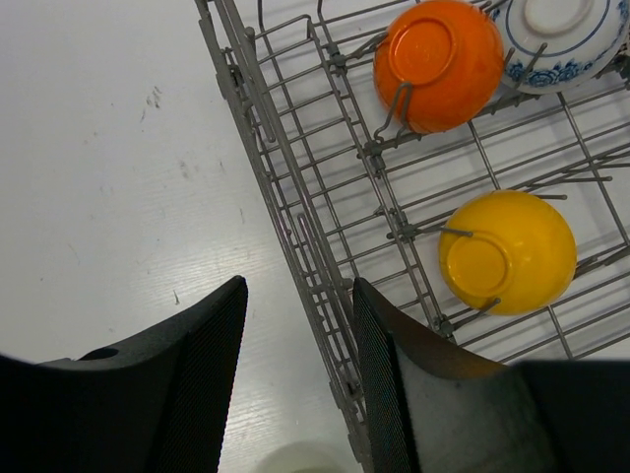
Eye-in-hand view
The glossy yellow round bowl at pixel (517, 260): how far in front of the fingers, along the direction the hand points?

Along the tool axis, the glossy yellow round bowl at pixel (517, 260) sits beyond the tool tip by 0.092 m.

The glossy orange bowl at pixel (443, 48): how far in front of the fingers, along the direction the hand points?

Along the tool axis, the glossy orange bowl at pixel (443, 48) sits beyond the tool tip by 0.233 m.

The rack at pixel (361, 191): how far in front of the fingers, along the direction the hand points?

Along the tool axis, the rack at pixel (361, 191) sits beyond the tool tip by 0.217 m.

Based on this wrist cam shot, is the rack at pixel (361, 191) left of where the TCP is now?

no

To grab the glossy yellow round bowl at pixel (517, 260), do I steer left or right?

To bring the tool in line with the glossy yellow round bowl at pixel (517, 260), nudge it right.

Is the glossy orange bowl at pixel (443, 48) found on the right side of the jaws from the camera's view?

yes

